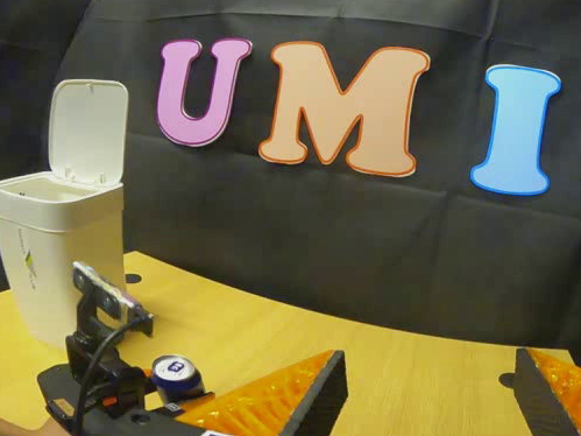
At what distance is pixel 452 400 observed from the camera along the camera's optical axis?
1.581 feet

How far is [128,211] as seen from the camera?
3.422 feet

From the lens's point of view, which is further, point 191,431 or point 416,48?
point 416,48

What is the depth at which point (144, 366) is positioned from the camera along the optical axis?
1.788 ft

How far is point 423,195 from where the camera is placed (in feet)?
2.432

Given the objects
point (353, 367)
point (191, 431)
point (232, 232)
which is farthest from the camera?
point (232, 232)

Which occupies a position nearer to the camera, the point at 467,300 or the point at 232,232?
the point at 467,300

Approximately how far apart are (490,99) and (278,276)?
64.1 cm

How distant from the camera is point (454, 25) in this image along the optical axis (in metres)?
0.672

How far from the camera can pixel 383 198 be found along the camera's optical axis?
30.42 inches

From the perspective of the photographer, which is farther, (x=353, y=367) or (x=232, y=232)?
(x=232, y=232)

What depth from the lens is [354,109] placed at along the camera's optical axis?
0.771 metres

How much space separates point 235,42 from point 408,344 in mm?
863

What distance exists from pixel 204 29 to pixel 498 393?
112.6 cm

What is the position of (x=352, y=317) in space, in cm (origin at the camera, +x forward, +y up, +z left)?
(83.5, -25.3, -13.0)

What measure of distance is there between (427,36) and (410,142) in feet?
0.886

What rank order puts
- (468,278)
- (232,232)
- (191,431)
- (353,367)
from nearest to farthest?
1. (191,431)
2. (353,367)
3. (468,278)
4. (232,232)

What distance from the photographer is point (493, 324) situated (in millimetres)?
720

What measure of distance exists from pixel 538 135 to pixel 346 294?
56.7cm

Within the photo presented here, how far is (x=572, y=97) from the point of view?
1.962 feet

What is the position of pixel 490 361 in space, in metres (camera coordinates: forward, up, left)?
(0.586, -0.306, -0.345)

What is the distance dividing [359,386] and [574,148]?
2.188ft

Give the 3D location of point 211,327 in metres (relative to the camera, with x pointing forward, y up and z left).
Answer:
(0.698, -0.226, 0.164)
